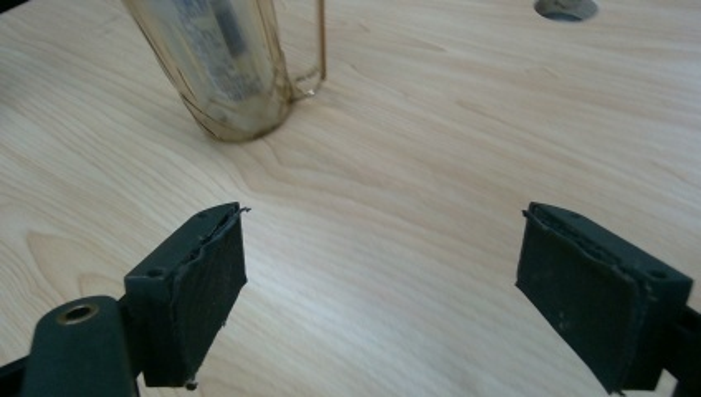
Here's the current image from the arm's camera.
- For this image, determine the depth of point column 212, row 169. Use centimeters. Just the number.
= 23.3
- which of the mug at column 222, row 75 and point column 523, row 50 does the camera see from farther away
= point column 523, row 50
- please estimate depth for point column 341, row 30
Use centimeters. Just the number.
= 32.0
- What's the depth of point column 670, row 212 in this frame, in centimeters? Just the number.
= 18.3
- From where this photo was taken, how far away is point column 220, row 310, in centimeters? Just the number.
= 8.3
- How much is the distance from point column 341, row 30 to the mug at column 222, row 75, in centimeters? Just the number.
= 15.3
